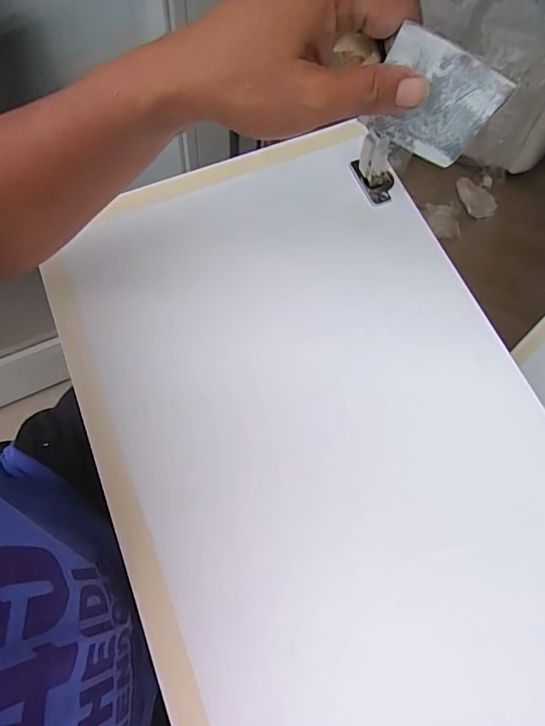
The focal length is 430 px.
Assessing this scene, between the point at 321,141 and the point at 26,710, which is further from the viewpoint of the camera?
the point at 321,141

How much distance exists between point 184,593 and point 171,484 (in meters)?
0.12

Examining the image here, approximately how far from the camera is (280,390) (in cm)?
49.5

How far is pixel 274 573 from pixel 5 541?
1.051 ft

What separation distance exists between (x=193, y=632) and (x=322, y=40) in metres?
0.51

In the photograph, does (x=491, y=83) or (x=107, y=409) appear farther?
(x=107, y=409)

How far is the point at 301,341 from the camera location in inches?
18.83

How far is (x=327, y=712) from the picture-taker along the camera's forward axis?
394 mm

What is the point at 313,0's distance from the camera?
7.52 inches

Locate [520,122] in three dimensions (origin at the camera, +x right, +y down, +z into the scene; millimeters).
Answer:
(731, -711, 1256)

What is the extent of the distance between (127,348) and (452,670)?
446 millimetres

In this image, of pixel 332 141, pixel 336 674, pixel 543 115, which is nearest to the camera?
pixel 336 674

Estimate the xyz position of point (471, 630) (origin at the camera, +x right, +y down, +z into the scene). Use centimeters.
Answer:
(19.5, 26.2, 41.6)

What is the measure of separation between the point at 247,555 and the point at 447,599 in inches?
8.42

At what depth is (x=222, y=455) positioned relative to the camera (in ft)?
1.65

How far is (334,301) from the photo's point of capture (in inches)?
18.13

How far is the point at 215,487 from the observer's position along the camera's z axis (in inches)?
19.71

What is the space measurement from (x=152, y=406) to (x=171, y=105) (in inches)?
12.83

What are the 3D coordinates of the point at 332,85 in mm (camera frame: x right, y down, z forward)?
(30, -138, 212)

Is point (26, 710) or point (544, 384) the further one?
point (544, 384)

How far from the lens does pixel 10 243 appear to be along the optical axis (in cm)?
30.5

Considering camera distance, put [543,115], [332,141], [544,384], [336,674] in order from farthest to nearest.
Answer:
[543,115], [544,384], [332,141], [336,674]

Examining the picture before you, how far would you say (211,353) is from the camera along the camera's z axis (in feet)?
1.57
